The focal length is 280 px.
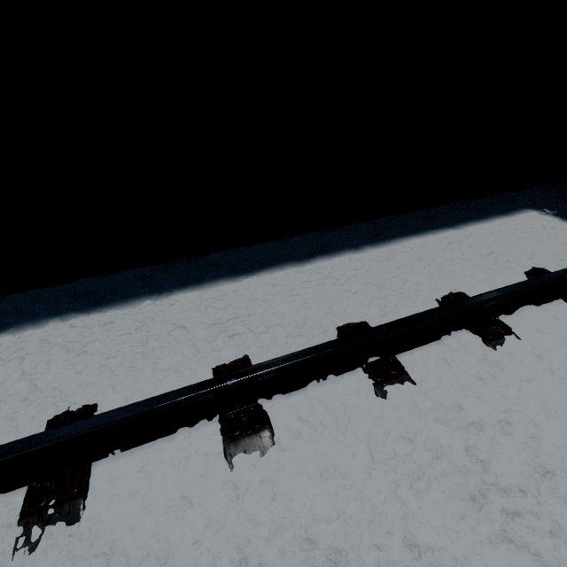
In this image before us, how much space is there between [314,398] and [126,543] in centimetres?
98

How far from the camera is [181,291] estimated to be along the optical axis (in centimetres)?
248

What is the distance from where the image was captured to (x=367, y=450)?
1.36 m

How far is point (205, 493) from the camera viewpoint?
124cm

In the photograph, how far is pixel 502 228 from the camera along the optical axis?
3.12 m

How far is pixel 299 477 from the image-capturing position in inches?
50.7

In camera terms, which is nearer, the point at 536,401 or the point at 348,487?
the point at 348,487

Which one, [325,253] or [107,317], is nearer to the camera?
[107,317]

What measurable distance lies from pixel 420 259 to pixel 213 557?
2.53 m

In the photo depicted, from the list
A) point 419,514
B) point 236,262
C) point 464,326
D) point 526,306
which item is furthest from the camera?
point 236,262

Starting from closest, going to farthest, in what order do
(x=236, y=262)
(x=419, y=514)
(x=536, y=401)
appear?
(x=419, y=514) → (x=536, y=401) → (x=236, y=262)

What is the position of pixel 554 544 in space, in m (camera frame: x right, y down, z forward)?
(1.03, 1.00, 1.08)

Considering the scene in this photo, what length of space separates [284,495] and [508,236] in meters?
3.20

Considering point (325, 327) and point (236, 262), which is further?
point (236, 262)

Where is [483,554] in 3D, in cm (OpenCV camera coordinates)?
(76, 103, 108)

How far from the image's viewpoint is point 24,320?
2.24 meters

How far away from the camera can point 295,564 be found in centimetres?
106

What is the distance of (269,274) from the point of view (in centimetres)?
265

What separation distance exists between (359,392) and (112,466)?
1.27 metres

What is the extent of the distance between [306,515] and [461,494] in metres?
0.67

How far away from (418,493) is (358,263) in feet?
5.92

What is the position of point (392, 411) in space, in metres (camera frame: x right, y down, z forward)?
(0.57, 0.67, 1.48)

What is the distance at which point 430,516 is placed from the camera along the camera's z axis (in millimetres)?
1174
